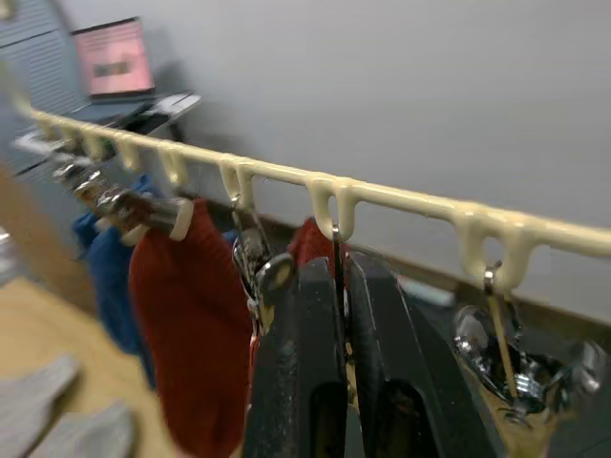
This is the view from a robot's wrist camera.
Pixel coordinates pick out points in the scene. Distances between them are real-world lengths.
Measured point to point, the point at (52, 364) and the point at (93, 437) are 4.8 inches apart.
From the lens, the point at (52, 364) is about 15.2 inches away.
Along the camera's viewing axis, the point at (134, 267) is 7.3 inches out.
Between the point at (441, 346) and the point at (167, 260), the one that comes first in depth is the point at (441, 346).
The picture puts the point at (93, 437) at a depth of 12.1 inches.
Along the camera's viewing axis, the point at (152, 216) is 7.0 inches out.
